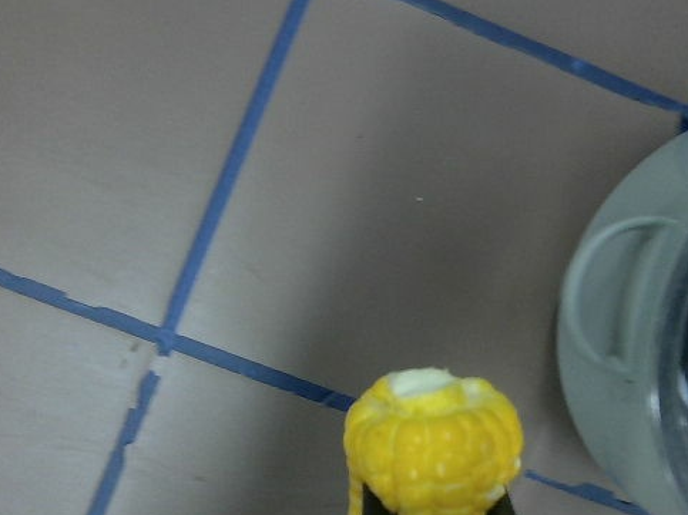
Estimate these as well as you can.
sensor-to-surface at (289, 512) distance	0.396 m
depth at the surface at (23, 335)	0.391 m
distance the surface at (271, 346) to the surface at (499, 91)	0.202 m
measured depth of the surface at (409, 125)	0.389 m
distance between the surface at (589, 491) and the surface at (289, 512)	0.186 m
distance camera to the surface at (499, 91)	0.389 m
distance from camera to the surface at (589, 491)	0.398 m
